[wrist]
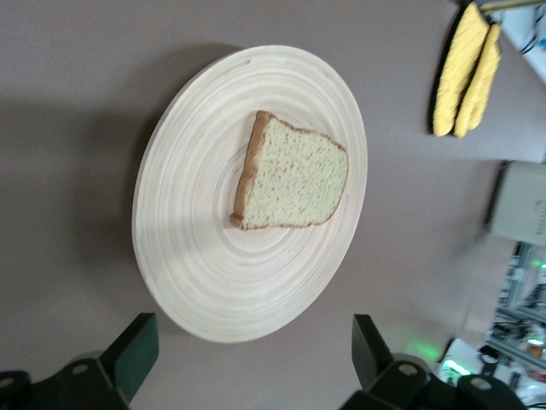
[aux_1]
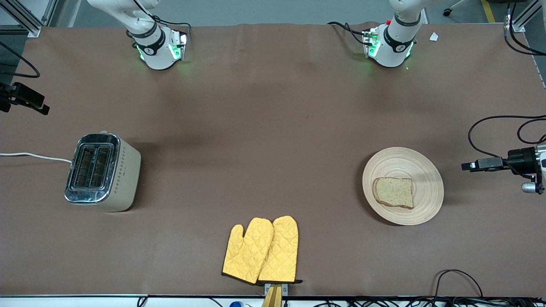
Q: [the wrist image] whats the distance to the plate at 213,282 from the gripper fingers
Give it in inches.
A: 6.9
